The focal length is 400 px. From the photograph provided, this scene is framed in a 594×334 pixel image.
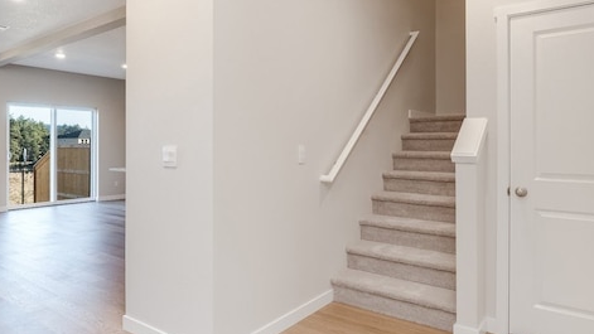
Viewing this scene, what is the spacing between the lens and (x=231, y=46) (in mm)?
2139

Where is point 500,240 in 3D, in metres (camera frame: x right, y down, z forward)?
(1.24, 0.44, 2.59)

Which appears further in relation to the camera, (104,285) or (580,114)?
(104,285)

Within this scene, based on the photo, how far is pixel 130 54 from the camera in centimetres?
242

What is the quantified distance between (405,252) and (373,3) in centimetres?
219

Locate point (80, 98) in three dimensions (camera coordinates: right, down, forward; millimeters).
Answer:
(-4417, -1385, 7766)

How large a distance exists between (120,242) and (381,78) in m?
3.58

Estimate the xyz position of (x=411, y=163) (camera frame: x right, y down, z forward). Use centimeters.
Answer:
(109, -4, 394)

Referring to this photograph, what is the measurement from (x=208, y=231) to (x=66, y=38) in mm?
4124

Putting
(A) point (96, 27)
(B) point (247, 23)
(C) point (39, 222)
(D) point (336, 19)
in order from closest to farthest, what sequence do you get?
(B) point (247, 23)
(D) point (336, 19)
(A) point (96, 27)
(C) point (39, 222)

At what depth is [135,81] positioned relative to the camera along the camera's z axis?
2404 mm

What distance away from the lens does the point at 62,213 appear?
6.75 metres

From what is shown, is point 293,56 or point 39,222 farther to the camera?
point 39,222

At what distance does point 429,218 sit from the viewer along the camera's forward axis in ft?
10.8

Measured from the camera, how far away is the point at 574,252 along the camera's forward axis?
240cm

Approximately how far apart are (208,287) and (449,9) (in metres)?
4.66

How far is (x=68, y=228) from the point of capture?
5539mm

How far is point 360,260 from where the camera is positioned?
127 inches

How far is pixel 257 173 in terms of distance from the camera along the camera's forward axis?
7.81 ft

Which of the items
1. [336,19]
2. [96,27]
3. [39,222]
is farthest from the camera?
[39,222]

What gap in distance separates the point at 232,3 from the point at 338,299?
221 cm

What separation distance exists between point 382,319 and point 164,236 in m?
1.56

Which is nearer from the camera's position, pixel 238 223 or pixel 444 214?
pixel 238 223
